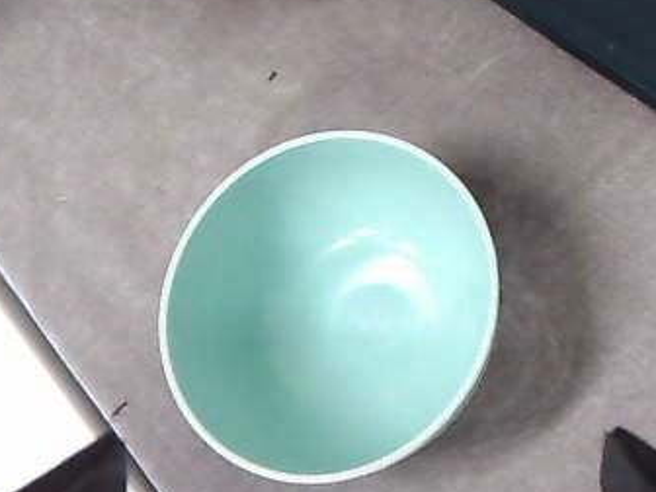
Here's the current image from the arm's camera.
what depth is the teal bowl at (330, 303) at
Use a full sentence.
The depth of the teal bowl at (330, 303) is 35.2 cm.
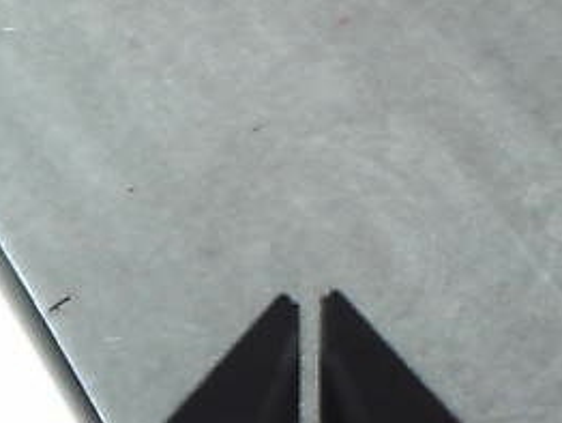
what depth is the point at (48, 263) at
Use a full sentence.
The depth of the point at (48, 263) is 35.5 cm.
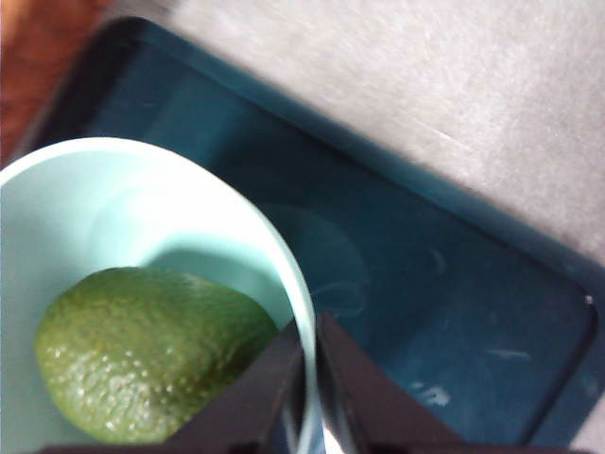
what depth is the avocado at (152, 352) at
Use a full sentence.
The depth of the avocado at (152, 352) is 11.7 cm.
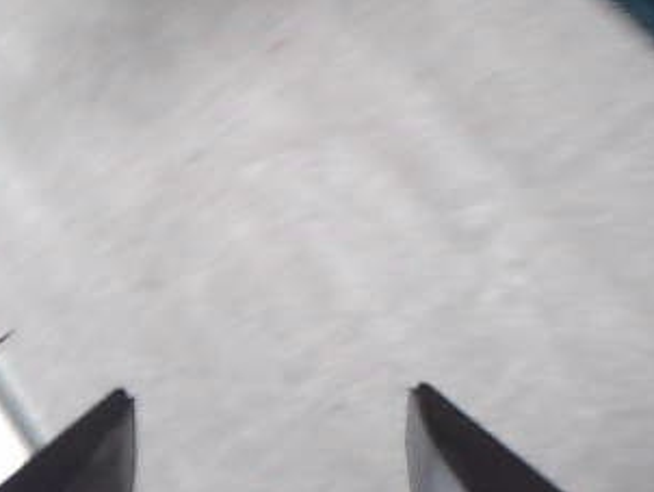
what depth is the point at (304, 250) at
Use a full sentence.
The depth of the point at (304, 250) is 32.6 cm.
